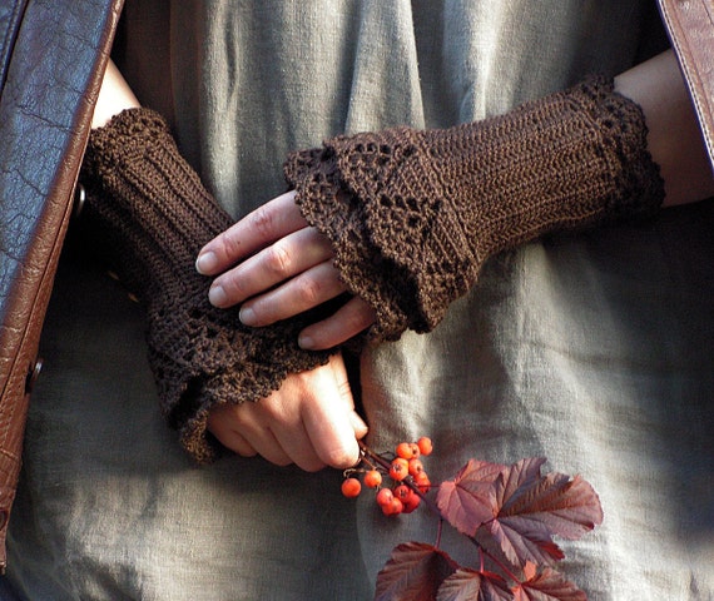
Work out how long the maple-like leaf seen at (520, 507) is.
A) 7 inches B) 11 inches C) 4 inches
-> C
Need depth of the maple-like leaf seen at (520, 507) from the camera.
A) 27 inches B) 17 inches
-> A
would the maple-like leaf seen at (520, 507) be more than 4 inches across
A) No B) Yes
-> A
